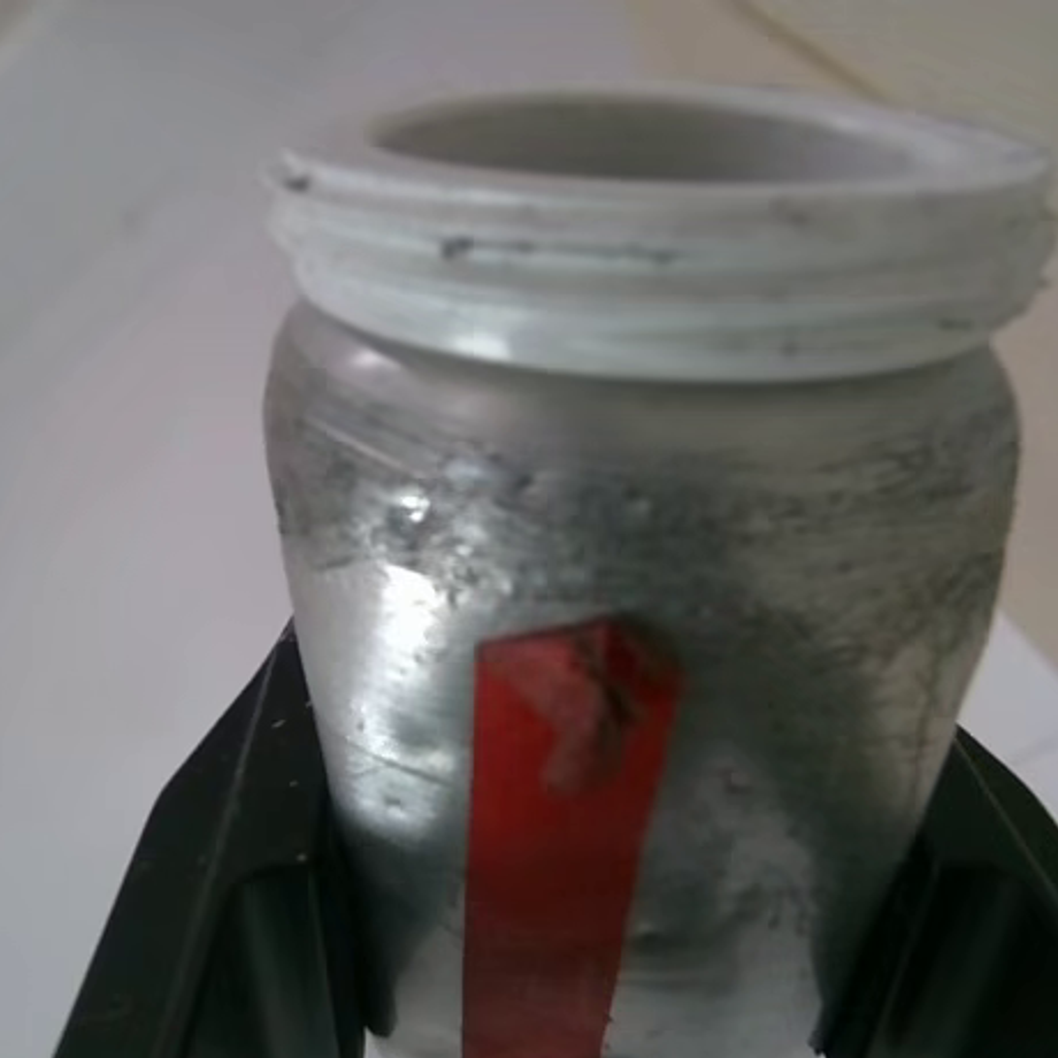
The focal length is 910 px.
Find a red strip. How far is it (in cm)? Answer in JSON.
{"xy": [573, 702], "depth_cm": 5.4}
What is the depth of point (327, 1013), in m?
0.063
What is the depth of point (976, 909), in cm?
6.1
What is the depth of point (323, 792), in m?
0.063
